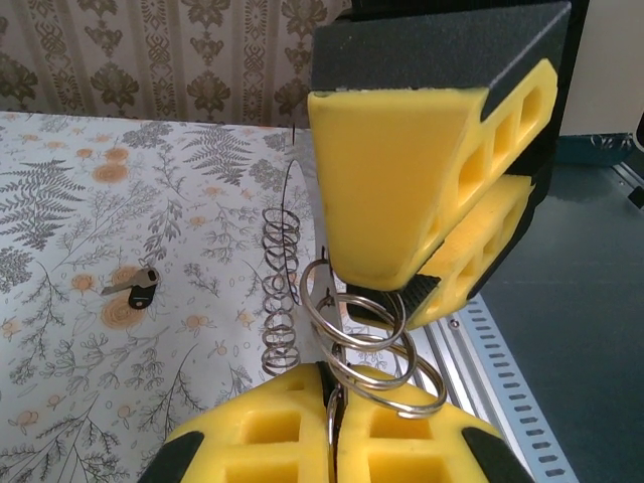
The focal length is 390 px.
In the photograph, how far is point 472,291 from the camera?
0.362ft

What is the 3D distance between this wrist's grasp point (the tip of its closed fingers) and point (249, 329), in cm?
29.9

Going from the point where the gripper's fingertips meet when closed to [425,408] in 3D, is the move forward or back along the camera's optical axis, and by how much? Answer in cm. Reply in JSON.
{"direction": "back", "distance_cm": 2.5}

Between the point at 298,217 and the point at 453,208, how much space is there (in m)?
0.43

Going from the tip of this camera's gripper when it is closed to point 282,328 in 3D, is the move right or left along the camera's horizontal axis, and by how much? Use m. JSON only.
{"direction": "left", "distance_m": 0.044}

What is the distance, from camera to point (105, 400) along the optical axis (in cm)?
31.3

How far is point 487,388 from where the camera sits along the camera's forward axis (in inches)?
14.86

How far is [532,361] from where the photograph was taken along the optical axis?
0.41 m

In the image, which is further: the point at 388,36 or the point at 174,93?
the point at 174,93

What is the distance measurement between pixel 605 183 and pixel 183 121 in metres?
0.75

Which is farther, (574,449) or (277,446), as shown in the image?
(574,449)

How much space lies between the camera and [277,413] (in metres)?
0.07

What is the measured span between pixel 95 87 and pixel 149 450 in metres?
0.55

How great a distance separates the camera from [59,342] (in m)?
0.34

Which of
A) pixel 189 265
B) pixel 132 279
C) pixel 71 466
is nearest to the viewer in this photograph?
pixel 71 466

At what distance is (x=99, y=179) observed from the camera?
0.49 meters

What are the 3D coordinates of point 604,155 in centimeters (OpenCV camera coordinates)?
(49.0, -15.2, 68.1)

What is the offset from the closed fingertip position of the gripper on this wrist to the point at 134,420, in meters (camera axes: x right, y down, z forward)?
(-0.153, 0.106, 0.213)

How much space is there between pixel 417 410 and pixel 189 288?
366 mm

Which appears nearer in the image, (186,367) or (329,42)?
(329,42)

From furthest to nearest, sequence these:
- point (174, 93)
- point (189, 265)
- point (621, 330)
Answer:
point (174, 93), point (621, 330), point (189, 265)

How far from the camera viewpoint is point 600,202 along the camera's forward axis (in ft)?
2.10

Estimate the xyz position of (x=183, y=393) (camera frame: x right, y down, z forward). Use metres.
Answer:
(-0.119, 0.127, 0.326)

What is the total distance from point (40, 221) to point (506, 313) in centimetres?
53.0

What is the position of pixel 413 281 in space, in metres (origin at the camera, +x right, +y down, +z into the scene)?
(0.020, 0.009, 0.089)

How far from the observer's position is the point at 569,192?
64.8 cm

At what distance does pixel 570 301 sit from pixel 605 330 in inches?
1.85
